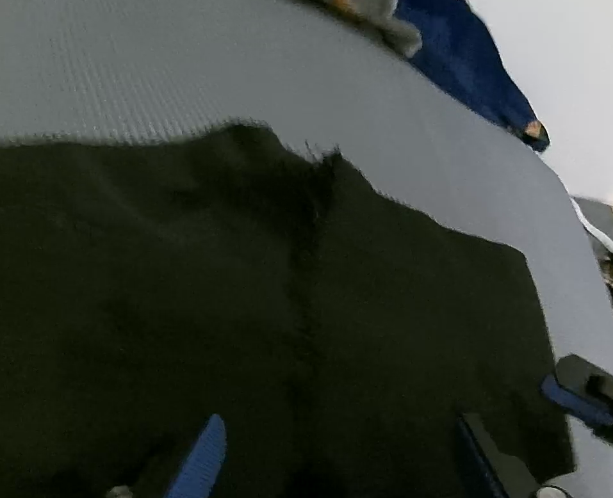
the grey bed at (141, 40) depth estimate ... 24cm
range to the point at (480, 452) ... 8cm
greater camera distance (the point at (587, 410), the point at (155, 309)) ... the point at (587, 410)
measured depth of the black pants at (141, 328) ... 14cm
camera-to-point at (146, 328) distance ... 14cm
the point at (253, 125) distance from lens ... 20cm
